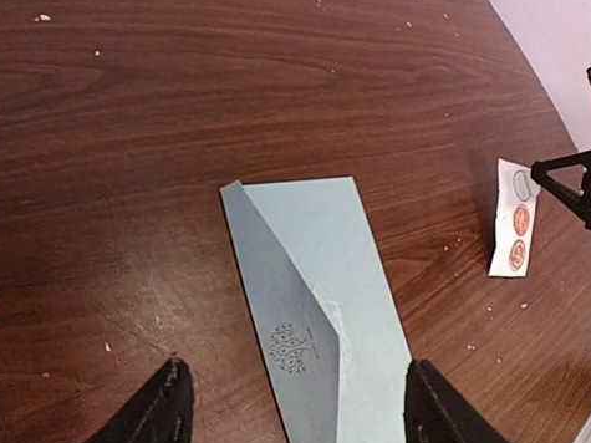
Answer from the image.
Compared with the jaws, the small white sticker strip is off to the right.
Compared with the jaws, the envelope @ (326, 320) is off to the right.
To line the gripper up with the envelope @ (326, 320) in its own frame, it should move 1.9 cm right and 11.7 cm down.
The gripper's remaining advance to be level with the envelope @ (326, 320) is 13.7 cm.
